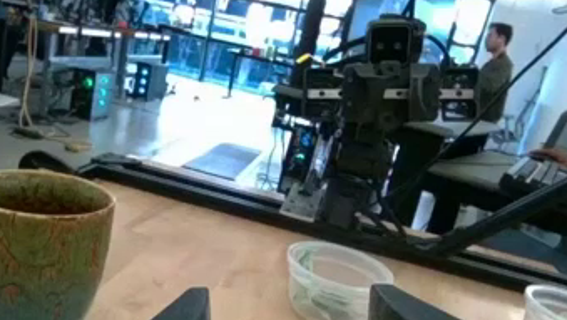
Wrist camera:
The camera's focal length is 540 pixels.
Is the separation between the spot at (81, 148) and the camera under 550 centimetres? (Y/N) Y
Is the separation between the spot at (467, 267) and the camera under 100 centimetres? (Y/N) Y
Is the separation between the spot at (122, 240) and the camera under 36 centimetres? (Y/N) N
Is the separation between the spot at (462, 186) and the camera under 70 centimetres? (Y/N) N
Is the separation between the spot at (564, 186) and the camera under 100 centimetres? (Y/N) Y
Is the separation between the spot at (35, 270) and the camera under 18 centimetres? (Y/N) N
